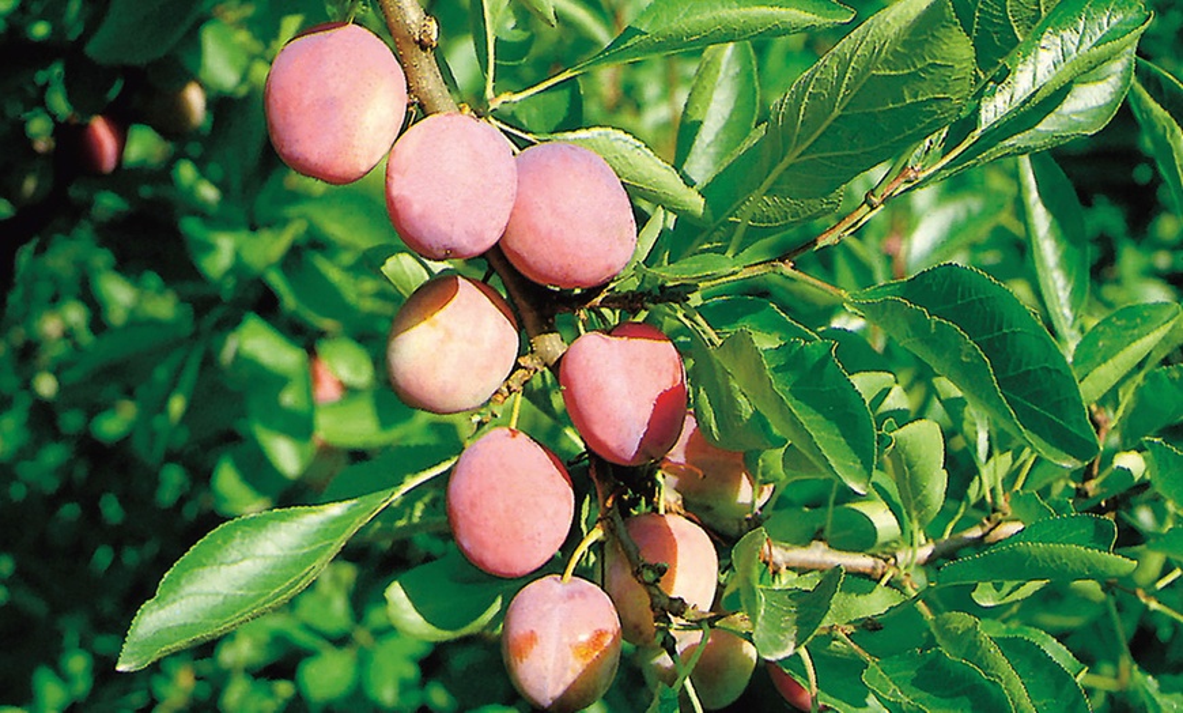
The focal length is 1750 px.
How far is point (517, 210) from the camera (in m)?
0.46
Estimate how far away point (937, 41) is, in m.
0.41
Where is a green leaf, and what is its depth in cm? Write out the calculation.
Position in the image: (248, 570)
Edges: (120, 652), (452, 461)
Apparent size = sqrt((452 - 120)^2 + (652 - 461)^2) = 383 px
True size: about 10.0 cm
Distance from the camera = focal length * true size / apparent size = 1750 * 10.0 / 383 = 45.7 cm
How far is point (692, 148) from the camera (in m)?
0.54
